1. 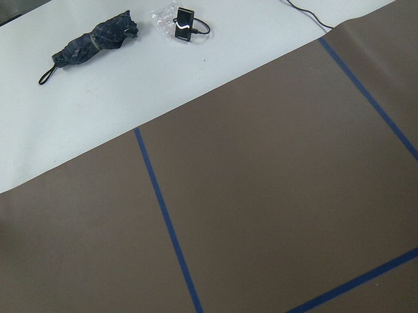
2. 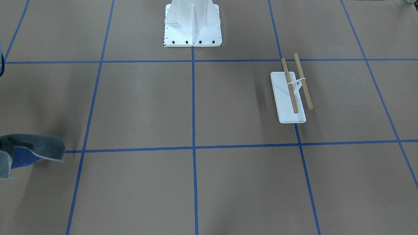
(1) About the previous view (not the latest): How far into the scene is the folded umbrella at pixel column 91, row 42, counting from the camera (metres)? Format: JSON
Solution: {"answer_m": 0.811}
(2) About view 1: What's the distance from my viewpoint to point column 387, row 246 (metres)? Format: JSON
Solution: {"answer_m": 0.432}
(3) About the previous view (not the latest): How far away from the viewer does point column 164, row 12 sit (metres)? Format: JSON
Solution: {"answer_m": 0.859}
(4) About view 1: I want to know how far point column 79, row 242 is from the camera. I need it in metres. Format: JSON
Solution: {"answer_m": 0.528}
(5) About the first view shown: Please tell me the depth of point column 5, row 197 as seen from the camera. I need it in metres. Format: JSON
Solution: {"answer_m": 0.595}
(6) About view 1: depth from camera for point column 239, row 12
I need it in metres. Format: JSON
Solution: {"answer_m": 0.806}
